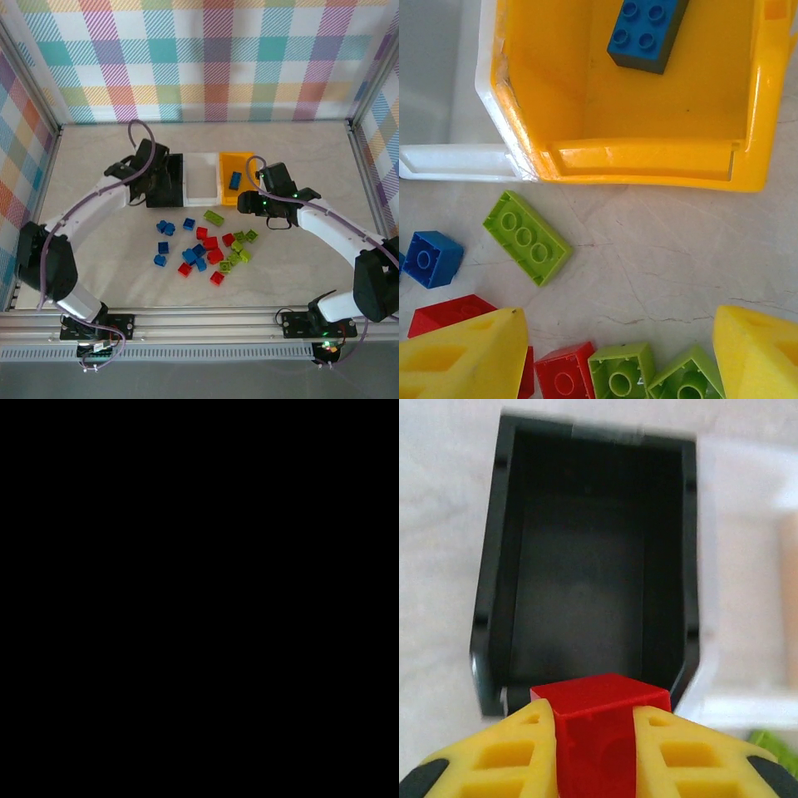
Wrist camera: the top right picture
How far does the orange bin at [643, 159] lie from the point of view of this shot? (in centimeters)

Around 16.0 centimeters.

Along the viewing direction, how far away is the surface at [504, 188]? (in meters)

Around 0.244 meters.

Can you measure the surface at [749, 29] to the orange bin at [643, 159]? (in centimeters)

Around 9.9 centimeters.

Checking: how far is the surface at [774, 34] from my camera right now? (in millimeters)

Around 105 millimeters.

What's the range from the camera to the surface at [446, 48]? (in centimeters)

Around 25.8 centimeters.

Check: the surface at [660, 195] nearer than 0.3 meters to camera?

Yes.

